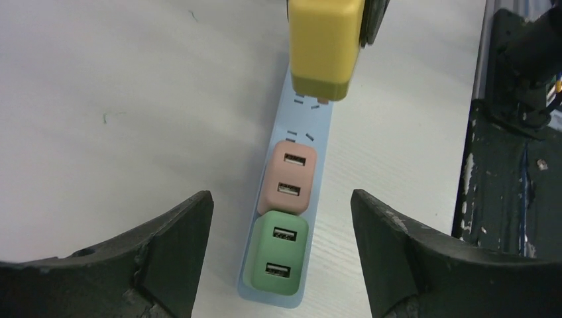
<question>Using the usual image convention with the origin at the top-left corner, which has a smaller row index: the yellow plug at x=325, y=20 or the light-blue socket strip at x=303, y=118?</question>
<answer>the yellow plug</answer>
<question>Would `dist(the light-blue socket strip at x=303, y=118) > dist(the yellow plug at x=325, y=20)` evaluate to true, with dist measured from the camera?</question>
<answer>yes</answer>
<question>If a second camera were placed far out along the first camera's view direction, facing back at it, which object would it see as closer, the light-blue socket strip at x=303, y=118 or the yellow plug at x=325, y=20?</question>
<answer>the light-blue socket strip</answer>
